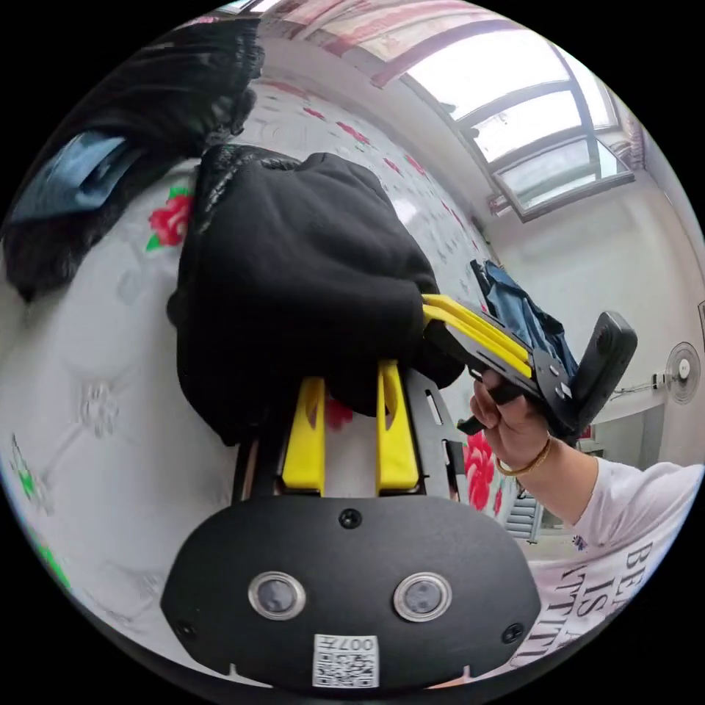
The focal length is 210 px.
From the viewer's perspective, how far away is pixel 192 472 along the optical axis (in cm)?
8.9

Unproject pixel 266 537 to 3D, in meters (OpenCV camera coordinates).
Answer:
(-0.023, 0.046, 0.039)

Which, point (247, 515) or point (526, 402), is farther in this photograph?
point (526, 402)

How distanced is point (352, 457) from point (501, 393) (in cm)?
11.2

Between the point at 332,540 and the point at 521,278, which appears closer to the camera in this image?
the point at 332,540

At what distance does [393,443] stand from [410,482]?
0.64 inches

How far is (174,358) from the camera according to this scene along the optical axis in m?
0.100

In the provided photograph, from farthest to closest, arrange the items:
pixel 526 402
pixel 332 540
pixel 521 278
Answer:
pixel 521 278
pixel 526 402
pixel 332 540

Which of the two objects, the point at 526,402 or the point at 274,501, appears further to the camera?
the point at 526,402

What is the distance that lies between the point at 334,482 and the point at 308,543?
3.75 inches

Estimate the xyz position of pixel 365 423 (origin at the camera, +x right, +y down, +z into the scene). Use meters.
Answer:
(0.009, 0.050, 0.158)

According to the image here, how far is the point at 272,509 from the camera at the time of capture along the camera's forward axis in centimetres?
4.6

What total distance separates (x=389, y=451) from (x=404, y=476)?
0.011 m

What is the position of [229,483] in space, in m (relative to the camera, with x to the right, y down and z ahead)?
(-0.078, 0.078, 0.102)

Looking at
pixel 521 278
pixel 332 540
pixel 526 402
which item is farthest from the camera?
pixel 521 278

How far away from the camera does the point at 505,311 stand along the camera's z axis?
2.101 ft

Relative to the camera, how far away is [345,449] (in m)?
0.140

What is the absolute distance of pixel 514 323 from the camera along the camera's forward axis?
0.626 m

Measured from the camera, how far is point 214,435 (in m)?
0.105

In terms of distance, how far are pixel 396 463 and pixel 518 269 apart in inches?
89.25

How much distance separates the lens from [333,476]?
0.419 ft

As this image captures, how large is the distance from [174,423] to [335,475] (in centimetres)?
10.9

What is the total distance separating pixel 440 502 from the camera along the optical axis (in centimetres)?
4.8
